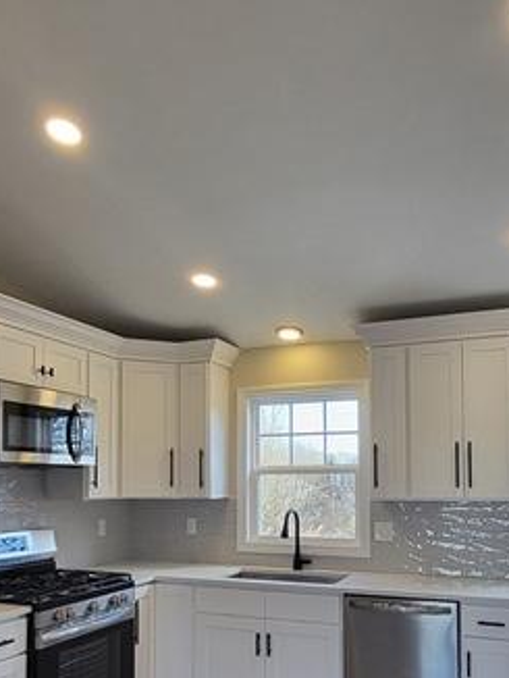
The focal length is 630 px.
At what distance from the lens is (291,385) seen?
4.41 m

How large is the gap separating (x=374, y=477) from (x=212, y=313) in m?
1.48

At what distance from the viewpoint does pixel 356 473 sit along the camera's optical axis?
4.13 metres

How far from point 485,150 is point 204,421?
7.75 ft

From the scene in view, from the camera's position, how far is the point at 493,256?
3.35 meters

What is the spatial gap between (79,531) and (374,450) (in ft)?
6.59

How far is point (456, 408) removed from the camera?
3649 mm

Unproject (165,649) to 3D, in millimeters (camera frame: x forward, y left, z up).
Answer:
(3603, 558, -1954)

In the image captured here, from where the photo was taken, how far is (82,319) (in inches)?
174

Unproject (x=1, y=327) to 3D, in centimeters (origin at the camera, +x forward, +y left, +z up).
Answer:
(333, 131, 1)

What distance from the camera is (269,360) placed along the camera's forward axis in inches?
179

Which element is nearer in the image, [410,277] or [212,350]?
[410,277]

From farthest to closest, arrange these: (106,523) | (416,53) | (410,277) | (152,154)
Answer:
(106,523) > (410,277) > (152,154) > (416,53)

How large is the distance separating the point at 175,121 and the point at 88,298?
1.70 m

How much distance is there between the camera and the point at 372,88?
2490mm

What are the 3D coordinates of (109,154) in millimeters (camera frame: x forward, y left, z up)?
(2936, 628, 739)

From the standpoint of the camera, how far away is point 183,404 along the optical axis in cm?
432

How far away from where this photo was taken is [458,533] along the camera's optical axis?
3.75m

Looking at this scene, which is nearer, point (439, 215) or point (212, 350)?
point (439, 215)

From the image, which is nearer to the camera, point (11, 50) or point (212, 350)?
point (11, 50)

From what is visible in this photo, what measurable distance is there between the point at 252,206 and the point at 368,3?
113 centimetres

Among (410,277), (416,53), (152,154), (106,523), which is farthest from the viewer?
(106,523)

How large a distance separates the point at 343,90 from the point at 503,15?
1.85 ft
